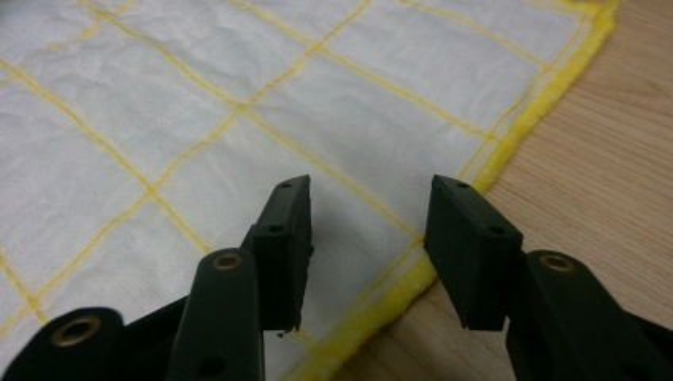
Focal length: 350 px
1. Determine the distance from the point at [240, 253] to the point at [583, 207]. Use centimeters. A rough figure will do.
Approximately 11 cm.
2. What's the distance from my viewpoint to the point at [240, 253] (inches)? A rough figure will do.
Looks like 3 in.
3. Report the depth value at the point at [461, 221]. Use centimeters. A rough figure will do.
Looks like 8 cm.
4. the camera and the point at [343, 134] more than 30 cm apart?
no
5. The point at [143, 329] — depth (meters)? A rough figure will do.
Maybe 0.06 m.
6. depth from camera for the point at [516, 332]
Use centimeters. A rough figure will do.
Roughly 7 cm.
